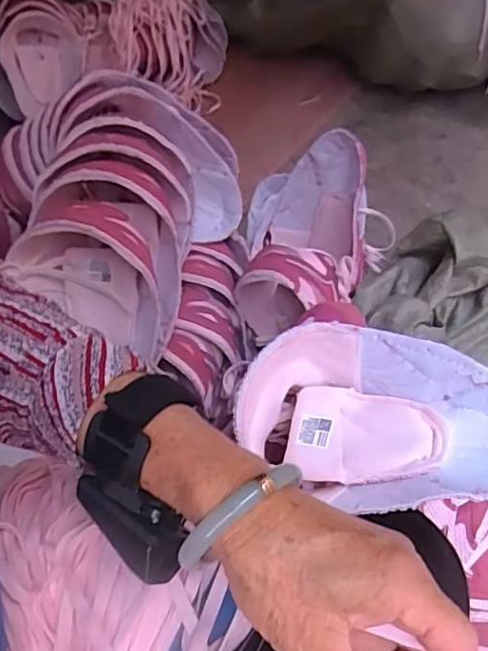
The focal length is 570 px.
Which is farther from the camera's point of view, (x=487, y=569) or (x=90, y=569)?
(x=487, y=569)

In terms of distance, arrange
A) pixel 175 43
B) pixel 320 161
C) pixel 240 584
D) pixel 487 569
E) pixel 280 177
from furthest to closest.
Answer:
pixel 175 43, pixel 280 177, pixel 320 161, pixel 487 569, pixel 240 584

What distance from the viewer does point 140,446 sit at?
9.83 inches

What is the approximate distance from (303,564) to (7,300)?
197mm

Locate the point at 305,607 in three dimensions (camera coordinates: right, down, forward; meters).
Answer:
(0.024, 0.110, 0.204)

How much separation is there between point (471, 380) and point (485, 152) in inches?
38.92

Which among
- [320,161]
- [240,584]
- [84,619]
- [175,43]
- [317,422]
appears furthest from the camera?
[175,43]

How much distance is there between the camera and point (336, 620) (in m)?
0.20

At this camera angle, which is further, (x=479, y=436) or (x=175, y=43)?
(x=175, y=43)

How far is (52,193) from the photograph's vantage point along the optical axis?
1.957ft

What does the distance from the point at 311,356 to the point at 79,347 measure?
0.21 m

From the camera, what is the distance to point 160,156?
642 mm

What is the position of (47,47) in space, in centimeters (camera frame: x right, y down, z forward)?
(-42.7, -59.0, 138.2)

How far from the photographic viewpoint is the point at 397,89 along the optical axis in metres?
1.35

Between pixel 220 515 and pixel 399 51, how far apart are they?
1.25 m

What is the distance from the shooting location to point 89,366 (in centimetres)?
27.0

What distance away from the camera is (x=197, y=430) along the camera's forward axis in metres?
0.25

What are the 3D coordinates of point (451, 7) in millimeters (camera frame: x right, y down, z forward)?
(385, -569, 1135)

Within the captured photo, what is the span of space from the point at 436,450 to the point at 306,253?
0.32 meters

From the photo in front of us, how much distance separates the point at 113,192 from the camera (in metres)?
0.62

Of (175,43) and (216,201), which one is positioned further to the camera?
(175,43)

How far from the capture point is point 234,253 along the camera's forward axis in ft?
2.47

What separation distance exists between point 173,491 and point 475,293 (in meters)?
0.55
